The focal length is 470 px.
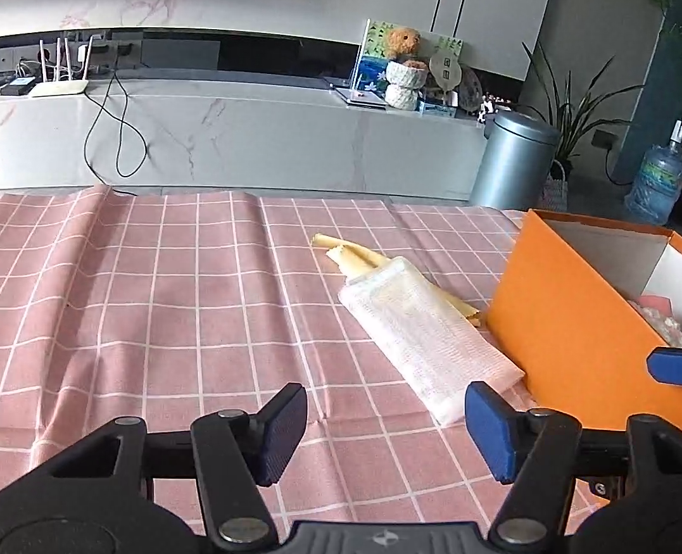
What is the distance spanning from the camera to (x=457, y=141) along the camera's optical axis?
1675mm

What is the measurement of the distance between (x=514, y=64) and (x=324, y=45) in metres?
0.825

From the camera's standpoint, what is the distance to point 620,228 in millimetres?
397

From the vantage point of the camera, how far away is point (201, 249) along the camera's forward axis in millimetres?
455

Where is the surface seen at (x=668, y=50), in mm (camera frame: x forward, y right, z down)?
(1856, 1709, -1228)

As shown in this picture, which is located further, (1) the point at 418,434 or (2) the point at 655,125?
(2) the point at 655,125

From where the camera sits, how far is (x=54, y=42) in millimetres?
1301

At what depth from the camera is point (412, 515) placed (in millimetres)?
252

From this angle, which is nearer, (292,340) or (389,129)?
(292,340)

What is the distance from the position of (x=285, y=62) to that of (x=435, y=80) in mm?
567

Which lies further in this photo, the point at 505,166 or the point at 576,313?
the point at 505,166

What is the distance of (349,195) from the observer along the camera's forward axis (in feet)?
5.518

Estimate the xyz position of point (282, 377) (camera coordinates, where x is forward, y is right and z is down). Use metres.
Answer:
(0.332, -0.043, 0.072)

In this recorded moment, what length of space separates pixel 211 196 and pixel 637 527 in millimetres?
550

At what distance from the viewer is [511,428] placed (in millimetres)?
100

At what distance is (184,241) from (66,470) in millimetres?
410

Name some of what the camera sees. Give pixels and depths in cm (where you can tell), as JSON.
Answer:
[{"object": "water bottle", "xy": [658, 181]}, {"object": "orange box", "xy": [567, 339], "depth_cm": 31.6}, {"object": "tablecloth", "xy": [98, 314], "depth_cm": 34.4}, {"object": "white mesh pouch", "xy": [427, 339]}, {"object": "grey bin", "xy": [513, 162], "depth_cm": 152.5}, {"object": "yellow cloth", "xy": [351, 257], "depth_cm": 45.5}]

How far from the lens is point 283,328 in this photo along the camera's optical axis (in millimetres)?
377
